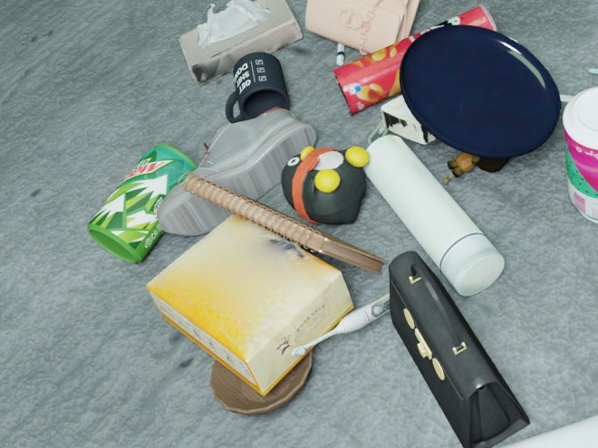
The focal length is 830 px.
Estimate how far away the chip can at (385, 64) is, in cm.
116.7
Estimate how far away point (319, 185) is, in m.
0.998
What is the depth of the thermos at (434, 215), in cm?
100.3
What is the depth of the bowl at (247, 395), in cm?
92.3
